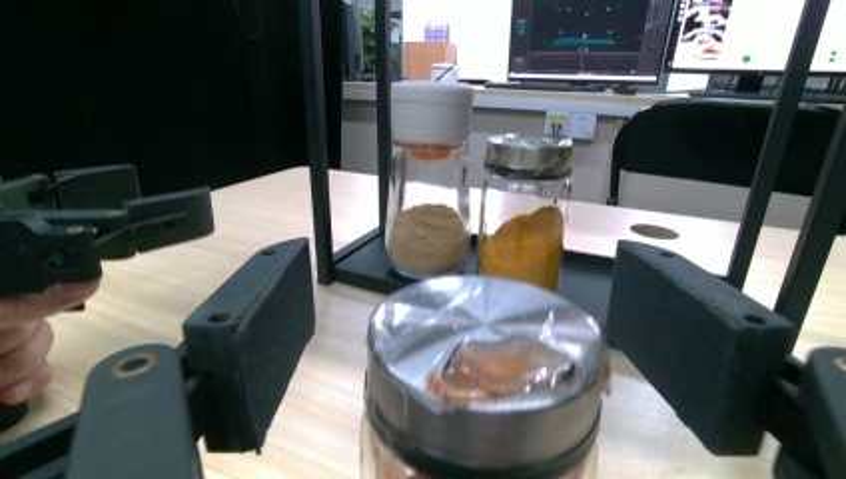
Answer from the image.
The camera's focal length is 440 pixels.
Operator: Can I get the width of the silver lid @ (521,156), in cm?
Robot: 2.3 cm
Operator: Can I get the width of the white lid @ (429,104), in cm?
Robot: 3.7 cm
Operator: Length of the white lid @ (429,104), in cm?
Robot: 5.2 cm
